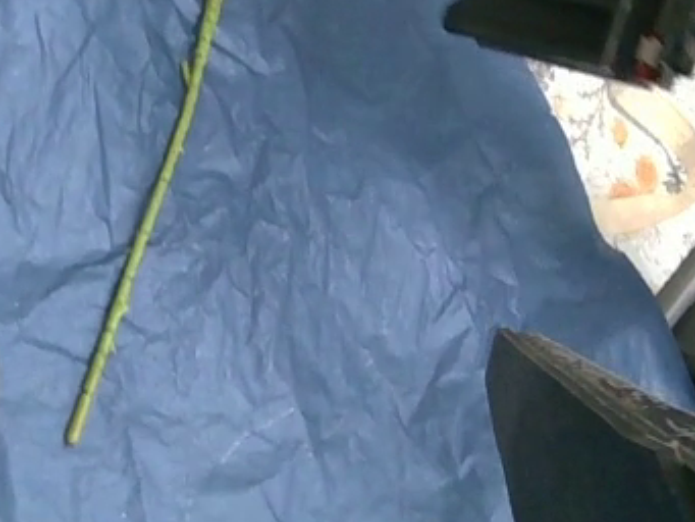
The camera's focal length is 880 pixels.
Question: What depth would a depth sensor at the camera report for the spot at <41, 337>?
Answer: 35.7 centimeters

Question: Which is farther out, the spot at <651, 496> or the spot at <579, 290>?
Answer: the spot at <579, 290>

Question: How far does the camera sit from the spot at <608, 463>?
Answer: 10.4 centimeters

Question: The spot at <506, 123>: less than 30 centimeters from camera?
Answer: no

